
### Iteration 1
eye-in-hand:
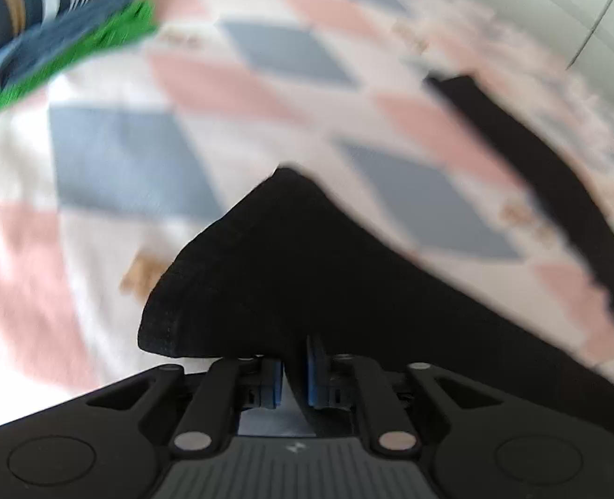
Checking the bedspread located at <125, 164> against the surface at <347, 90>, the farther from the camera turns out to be the surface at <347, 90>.
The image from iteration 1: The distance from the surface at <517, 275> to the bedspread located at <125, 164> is 0.324 m.

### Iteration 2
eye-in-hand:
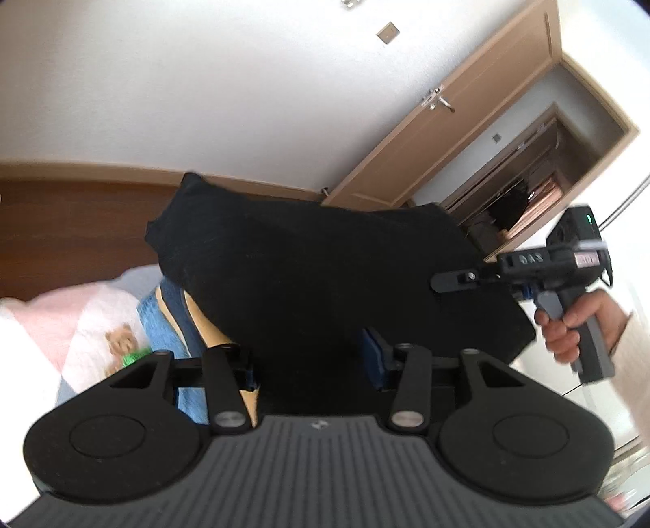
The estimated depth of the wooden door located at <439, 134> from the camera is 1.620 m.
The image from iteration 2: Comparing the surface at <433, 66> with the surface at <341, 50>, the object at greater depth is the surface at <433, 66>.
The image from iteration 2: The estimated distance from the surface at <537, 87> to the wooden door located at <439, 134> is 1.972 m.
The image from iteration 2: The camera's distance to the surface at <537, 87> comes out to 2.178 m.
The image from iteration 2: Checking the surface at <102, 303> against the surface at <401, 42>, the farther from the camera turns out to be the surface at <401, 42>.
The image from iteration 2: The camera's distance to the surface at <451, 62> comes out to 1.197 m.
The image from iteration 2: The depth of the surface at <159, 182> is 1.101 m.
